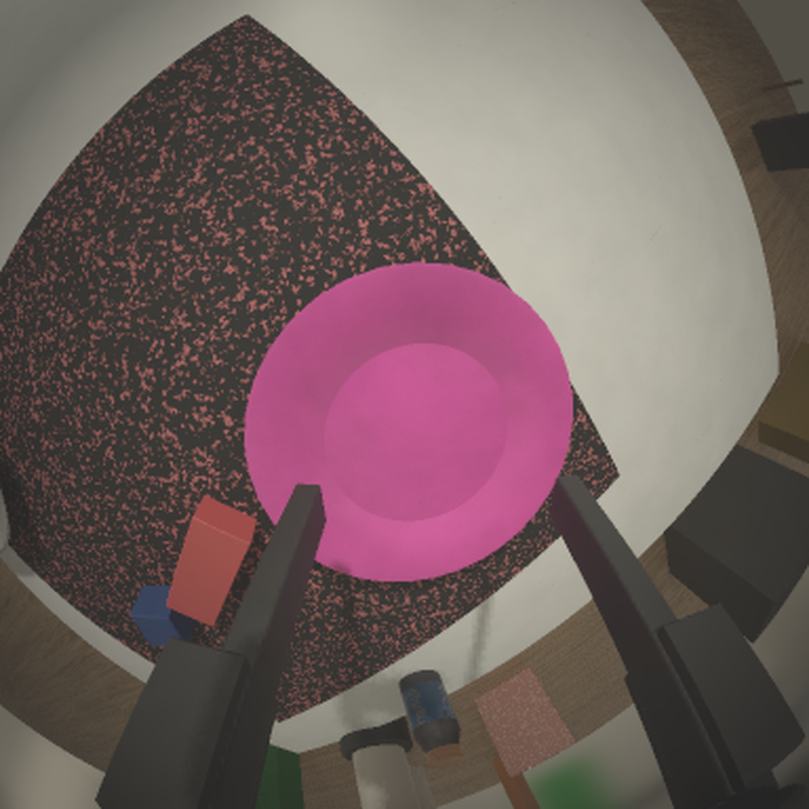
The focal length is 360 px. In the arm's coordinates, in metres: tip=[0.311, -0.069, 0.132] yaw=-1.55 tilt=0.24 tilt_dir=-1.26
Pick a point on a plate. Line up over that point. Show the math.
Plate: pixel (411, 420)
Where the gripper would land: (400, 435)
Gap right in the image ~ 0.007 m
Gap up in the image ~ 0.009 m
Image right, in the arm's axes = (cos(yaw), sin(yaw)) = (cos(-1.55), sin(-1.55)) = (0.021, -1.000)
Image up, in the arm's axes = (-sin(yaw), cos(yaw)) = (1.000, 0.021)
Move = gap right * image right + gap up * image up = 0.007 * (0.021, -1.000) + 0.009 * (1.000, 0.021) = (0.009, -0.007) m
Goal = tip + move = (0.311, -0.069) + (0.009, -0.007) = (0.320, -0.076) m
Length of the move = sqrt(0.009**2 + (-0.007)**2) = 0.011 m
Lined up before the move (within 0.02 m)? 0.011 < 0.02, so yes
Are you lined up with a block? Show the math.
Block: pixel (209, 559)
Where the gripper would land: (400, 435)
Gap right in the image ~ -0.118 m
Gap up in the image ~ -0.057 m
Image right, in the arm's axes = (cos(yaw), sin(yaw)) = (cos(-1.55), sin(-1.55)) = (0.021, -1.000)
Image up, in the arm's axes = (-sin(yaw), cos(yaw)) = (1.000, 0.021)
Move = gap right * image right + gap up * image up = -0.118 * (0.021, -1.000) + (-0.057) * (1.000, 0.021) = (-0.059, 0.117) m
Goal = tip + move = (0.311, -0.069) + (-0.059, 0.117) = (0.252, 0.048) m
Length of the move = sqrt((-0.059)**2 + 0.117**2) = 0.131 m
Lined up (within 0.02 m)? 0.131 >= 0.02, so no
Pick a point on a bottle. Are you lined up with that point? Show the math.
Bottle: pixel (432, 717)
Where the gripper would land: (400, 435)
Gap right in the image ~ 0.007 m
Gap up in the image ~ -0.245 m
Image right, in the arm's axes = (cos(yaw), sin(yaw)) = (cos(-1.55), sin(-1.55)) = (0.021, -1.000)
Image up, in the arm's axes = (-sin(yaw), cos(yaw)) = (1.000, 0.021)
Move = gap right * image right + gap up * image up = 0.007 * (0.021, -1.000) + (-0.245) * (1.000, 0.021) = (-0.245, -0.012) m
Goal = tip + move = (0.311, -0.069) + (-0.245, -0.012) = (0.066, -0.081) m
Length of the move = sqrt((-0.245)**2 + (-0.012)**2) = 0.245 m
Lined up (within 0.02 m)? 0.245 >= 0.02, so no
